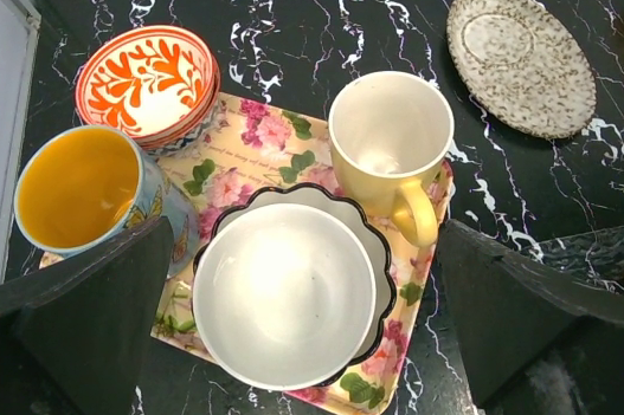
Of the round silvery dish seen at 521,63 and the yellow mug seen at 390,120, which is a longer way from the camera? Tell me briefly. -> Probably the round silvery dish.
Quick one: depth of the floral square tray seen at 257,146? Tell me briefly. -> Around 416mm.
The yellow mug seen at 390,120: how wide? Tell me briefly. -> Around 69mm, I'd say.
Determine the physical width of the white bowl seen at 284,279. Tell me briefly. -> Something like 112mm.
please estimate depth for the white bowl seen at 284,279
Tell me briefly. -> 342mm, roughly.
